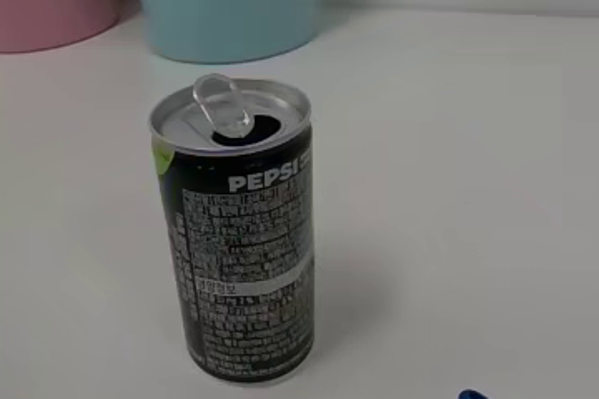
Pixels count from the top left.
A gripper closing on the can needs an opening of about two inches.
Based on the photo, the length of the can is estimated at four inches.
